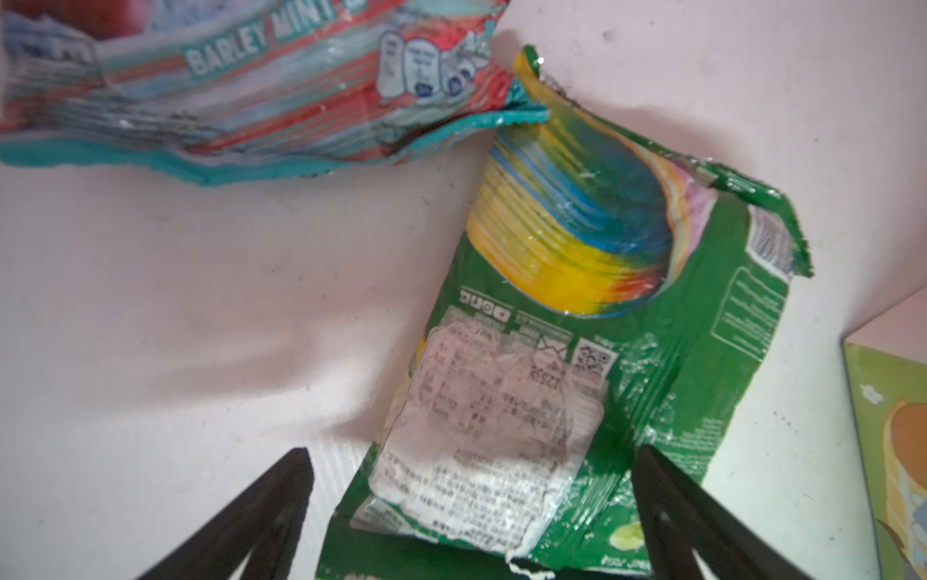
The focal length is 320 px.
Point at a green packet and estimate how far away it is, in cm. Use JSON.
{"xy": [626, 352], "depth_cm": 9.6}
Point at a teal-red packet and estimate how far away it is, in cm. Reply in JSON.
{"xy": [251, 95], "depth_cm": 7.7}
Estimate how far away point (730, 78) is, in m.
0.12
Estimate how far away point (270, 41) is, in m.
0.07
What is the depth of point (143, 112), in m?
0.08
